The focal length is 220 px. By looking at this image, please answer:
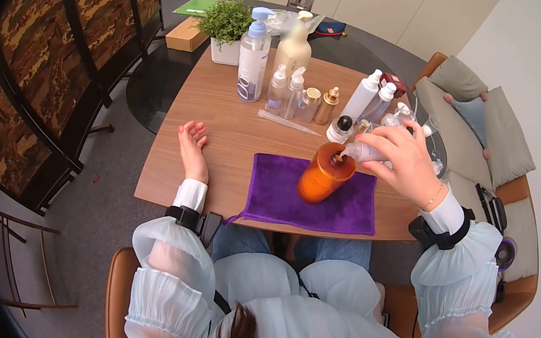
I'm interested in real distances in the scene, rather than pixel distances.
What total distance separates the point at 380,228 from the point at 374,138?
0.273 m

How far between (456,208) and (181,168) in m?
0.489

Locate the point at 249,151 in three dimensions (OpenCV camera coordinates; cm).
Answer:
(-4.8, -3.8, 48.0)

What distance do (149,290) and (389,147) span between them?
1.273 feet

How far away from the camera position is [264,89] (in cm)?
53.3

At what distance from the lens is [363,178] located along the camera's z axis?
0.471 metres

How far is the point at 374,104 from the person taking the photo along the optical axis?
1.582ft

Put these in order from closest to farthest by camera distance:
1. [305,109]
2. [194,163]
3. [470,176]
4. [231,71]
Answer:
[194,163]
[305,109]
[231,71]
[470,176]

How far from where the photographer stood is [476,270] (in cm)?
17.9

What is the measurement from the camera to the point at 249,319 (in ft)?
0.851

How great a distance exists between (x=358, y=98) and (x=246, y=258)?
0.467m

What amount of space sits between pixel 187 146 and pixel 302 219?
26.3 centimetres

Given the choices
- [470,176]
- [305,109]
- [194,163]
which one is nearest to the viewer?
[194,163]

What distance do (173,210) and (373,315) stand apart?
0.593 m

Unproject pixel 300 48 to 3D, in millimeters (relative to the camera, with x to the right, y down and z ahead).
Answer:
(59, -260, 415)

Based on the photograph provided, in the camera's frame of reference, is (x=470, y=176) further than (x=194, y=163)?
Yes

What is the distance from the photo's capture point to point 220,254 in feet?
1.655

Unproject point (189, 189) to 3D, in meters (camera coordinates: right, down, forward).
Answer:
(-0.145, 0.037, 0.368)

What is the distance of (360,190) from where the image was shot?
1.510ft

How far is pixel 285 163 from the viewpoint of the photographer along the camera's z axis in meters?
0.469

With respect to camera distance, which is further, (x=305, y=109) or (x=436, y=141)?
(x=436, y=141)

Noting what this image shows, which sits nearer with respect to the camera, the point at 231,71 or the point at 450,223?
the point at 450,223

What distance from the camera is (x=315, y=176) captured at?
1.158 ft
